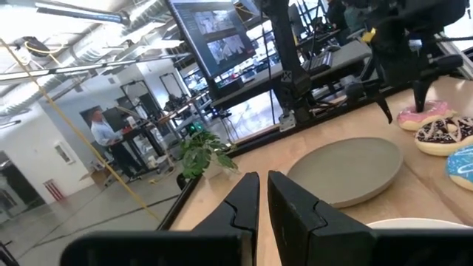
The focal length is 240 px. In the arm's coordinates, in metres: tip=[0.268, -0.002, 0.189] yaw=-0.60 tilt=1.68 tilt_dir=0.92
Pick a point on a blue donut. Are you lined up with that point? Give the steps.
Blue donut: at (460, 159)
Going straight down, the gripper lands: below the image
Error right in the image: about 0.219 m
Error up in the image: about 0.181 m
Image right, in the arm's axes = (cos(yaw), sin(yaw)) = (cos(-0.60), sin(-0.60)) = (0.825, -0.565)
Image up, in the arm's axes = (-sin(yaw), cos(yaw)) = (0.565, 0.825)
Move = error right * image right + error up * image up = 0.219 * (0.825, -0.565) + 0.181 * (0.565, 0.825) = (0.283, 0.026) m
Target = tip + move = (0.268, -0.002) + (0.283, 0.026) = (0.551, 0.024) m
Length of the move = sqrt(0.283^2 + 0.026^2) = 0.284 m
Lined up (within 0.02 m)? 0.284 >= 0.02, so no
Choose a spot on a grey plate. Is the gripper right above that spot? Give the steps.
Grey plate: at (345, 172)
Going straight down, the gripper lands: below the image
Error right in the image: about 0.110 m
Error up in the image: about 0.294 m
Image right, in the arm's axes = (cos(yaw), sin(yaw)) = (cos(-0.60), sin(-0.60)) = (0.825, -0.565)
Image up, in the arm's axes = (-sin(yaw), cos(yaw)) = (0.565, 0.825)
Move = error right * image right + error up * image up = 0.110 * (0.825, -0.565) + 0.294 * (0.565, 0.825) = (0.257, 0.180) m
Target = tip + move = (0.268, -0.002) + (0.257, 0.180) = (0.525, 0.178) m
Length of the move = sqrt(0.257^2 + 0.180^2) = 0.314 m
Lined up (within 0.02 m)? 0.314 >= 0.02, so no
